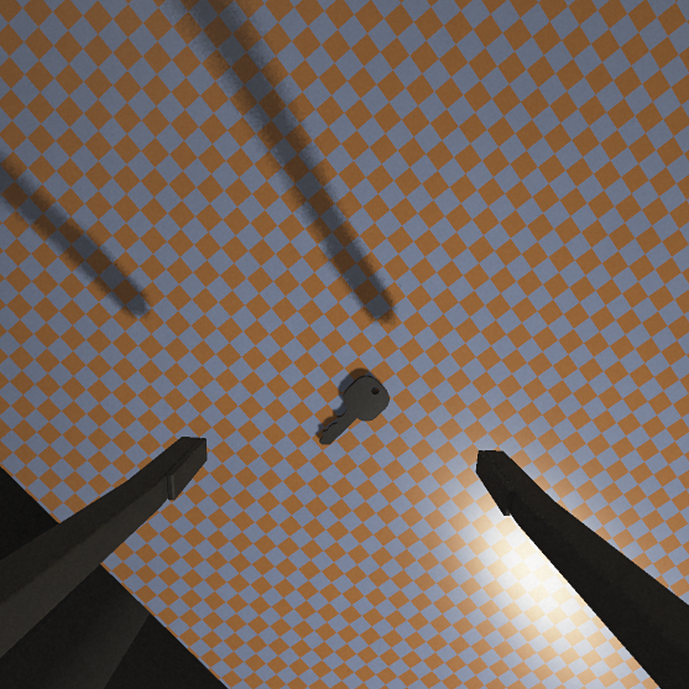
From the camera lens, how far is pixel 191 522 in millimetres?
192

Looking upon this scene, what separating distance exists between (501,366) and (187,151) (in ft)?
0.627

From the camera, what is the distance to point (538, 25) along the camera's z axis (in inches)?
6.02

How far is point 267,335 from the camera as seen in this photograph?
0.576 feet

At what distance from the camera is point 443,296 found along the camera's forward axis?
17.2cm

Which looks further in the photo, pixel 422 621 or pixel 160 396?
pixel 422 621

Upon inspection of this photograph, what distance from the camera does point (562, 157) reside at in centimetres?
16.1

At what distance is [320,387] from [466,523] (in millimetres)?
115

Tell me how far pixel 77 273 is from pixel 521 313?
0.750ft

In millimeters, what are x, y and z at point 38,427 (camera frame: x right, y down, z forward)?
(-168, 46, 184)

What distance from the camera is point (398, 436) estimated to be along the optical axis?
18.4 cm

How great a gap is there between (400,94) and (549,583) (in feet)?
0.912

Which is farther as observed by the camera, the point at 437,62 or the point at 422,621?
the point at 422,621

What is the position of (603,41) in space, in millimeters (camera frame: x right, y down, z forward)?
(119, -139, 154)

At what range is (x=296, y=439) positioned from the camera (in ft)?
0.604

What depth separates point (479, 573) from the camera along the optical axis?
0.644ft
